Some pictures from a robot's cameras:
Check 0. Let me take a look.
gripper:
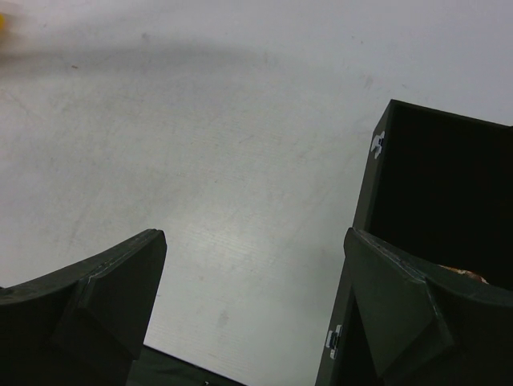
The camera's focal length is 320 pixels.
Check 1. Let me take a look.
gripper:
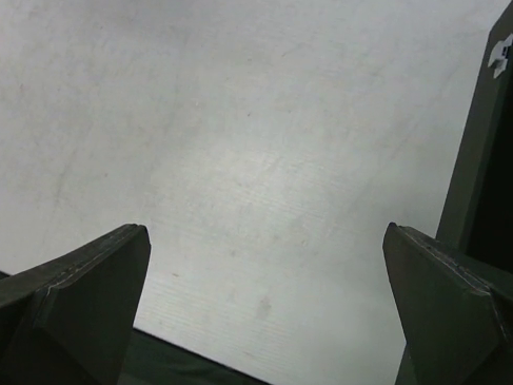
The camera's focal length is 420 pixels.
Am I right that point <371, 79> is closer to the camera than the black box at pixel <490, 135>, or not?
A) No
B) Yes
A)
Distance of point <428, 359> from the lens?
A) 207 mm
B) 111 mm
B)
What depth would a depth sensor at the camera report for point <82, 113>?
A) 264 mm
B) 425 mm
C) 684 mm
B)
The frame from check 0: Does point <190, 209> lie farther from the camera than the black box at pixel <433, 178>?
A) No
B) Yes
B)
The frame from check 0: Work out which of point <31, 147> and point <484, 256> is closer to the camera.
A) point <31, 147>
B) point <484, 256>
B)
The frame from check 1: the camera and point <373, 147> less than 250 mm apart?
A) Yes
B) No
B)
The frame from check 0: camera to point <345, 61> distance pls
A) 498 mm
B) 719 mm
A)
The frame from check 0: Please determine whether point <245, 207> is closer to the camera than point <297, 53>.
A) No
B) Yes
B)
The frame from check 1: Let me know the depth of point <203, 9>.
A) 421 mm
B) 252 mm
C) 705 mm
A)
